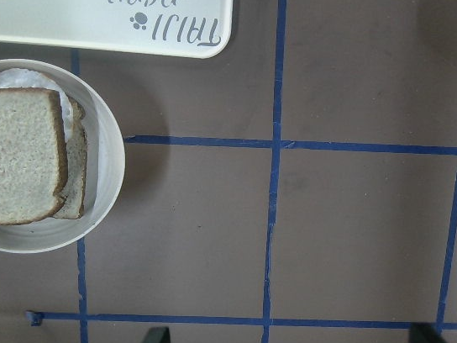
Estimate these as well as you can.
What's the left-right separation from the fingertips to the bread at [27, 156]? About 9.5 inches left.
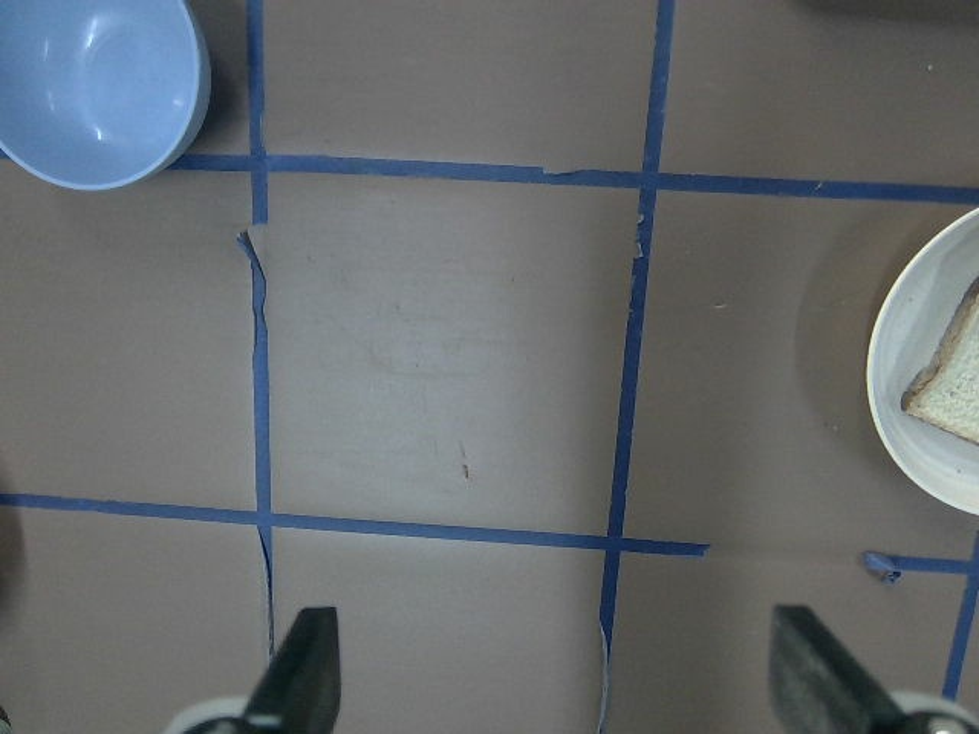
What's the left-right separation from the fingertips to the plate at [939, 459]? About 10.5 inches right.
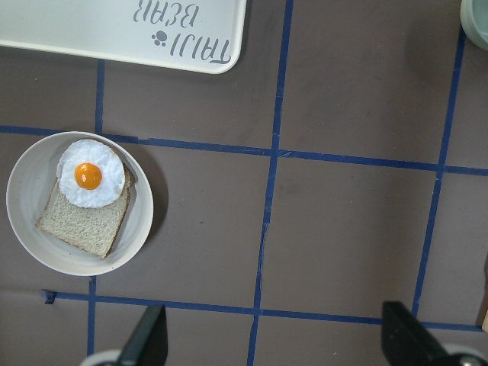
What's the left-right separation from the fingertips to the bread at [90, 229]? About 8.9 inches left.
